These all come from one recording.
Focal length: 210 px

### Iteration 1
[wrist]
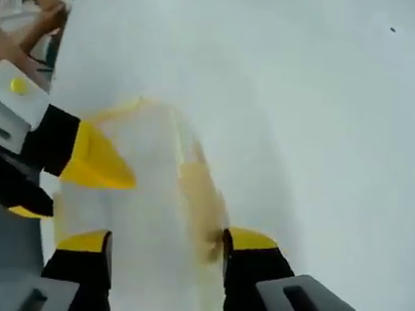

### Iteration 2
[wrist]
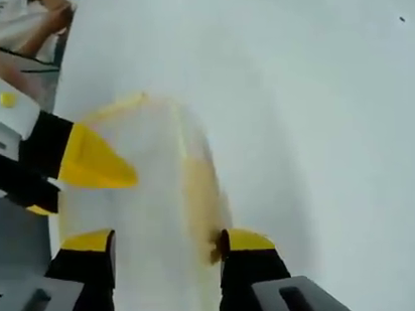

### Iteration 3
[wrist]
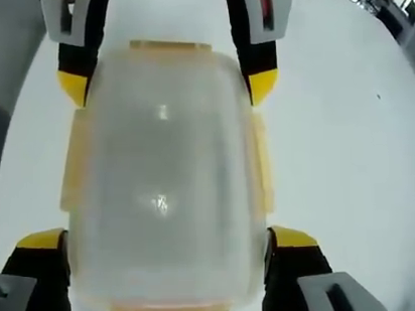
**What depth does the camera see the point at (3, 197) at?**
~13.6 cm

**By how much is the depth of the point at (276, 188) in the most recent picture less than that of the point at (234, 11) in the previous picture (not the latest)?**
3.7 cm

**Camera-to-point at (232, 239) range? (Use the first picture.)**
~9.8 cm

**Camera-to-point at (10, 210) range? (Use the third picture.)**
~13.5 cm

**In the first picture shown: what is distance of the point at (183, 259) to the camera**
~18.3 cm

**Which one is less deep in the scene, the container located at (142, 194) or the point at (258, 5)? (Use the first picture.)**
the container located at (142, 194)

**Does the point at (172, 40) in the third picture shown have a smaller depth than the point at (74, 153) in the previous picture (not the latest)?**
no

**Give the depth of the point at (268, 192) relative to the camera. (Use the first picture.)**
~18.7 cm

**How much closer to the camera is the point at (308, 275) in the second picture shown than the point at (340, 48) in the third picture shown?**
18.4 cm

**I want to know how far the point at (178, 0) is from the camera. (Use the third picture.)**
~27.2 cm

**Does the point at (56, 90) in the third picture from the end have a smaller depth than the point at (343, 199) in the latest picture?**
no

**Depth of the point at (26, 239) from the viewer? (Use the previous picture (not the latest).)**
~21.0 cm

